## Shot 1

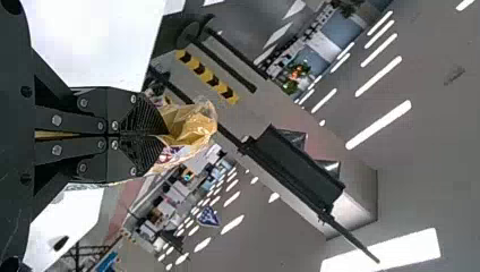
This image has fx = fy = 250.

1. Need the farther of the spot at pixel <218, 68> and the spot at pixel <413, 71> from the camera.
Farther: the spot at pixel <413, 71>
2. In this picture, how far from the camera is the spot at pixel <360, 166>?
2.96 m from the camera.
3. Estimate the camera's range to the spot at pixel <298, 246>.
Estimated at 3.30 m.
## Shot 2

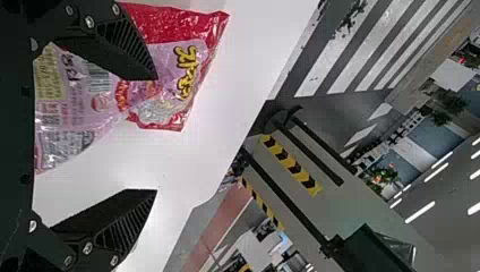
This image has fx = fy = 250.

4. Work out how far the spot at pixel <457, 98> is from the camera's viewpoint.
Looks like 10.68 m.
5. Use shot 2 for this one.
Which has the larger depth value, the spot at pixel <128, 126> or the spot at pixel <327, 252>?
The spot at pixel <327, 252> is further.
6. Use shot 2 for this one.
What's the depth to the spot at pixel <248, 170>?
The depth is 2.81 m.
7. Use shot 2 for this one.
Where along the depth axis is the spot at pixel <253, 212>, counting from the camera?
The depth is 5.19 m.
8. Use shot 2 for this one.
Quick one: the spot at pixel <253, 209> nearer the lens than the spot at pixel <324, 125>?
No
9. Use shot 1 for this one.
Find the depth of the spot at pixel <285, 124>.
The spot at pixel <285, 124> sits about 2.72 m away.
